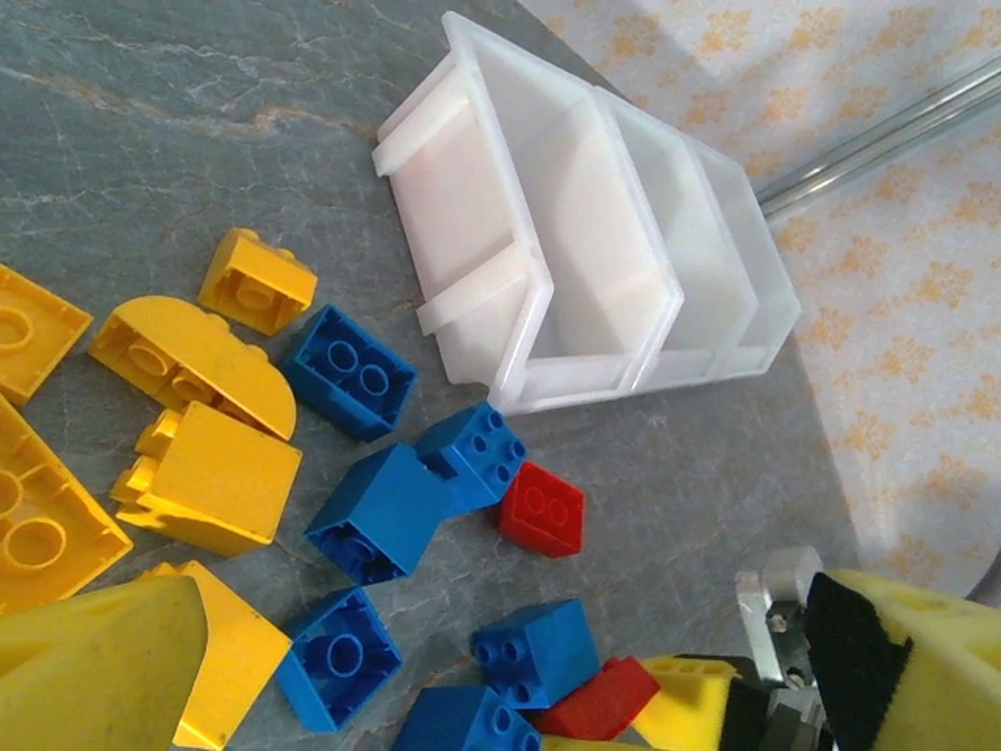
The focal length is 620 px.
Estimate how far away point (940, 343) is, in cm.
67.4
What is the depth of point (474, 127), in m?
0.28
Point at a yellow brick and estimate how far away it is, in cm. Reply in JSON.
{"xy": [210, 481], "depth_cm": 17.9}
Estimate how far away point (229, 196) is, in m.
0.26
